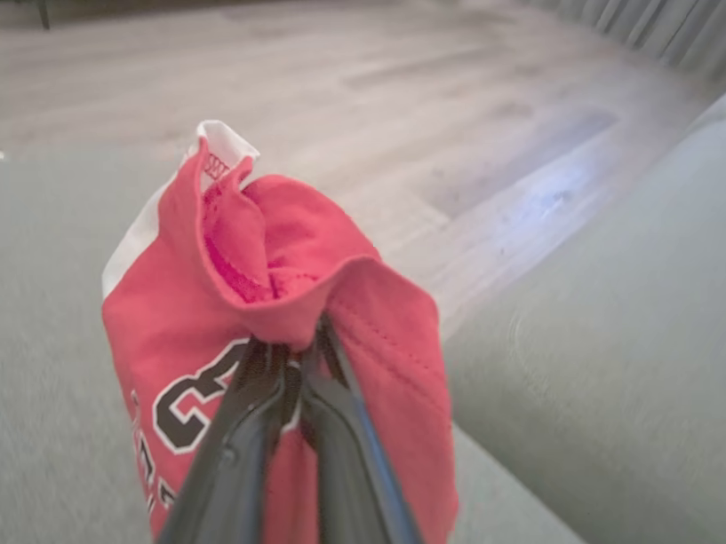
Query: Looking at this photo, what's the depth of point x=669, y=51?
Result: The camera is 2.82 m from point x=669, y=51.
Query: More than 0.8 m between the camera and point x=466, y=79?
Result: yes
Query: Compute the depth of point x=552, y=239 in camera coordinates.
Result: Somewhere near 1.18 m.
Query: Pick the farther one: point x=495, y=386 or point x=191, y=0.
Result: Point x=191, y=0.
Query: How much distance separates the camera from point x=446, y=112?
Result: The depth is 1.60 m.
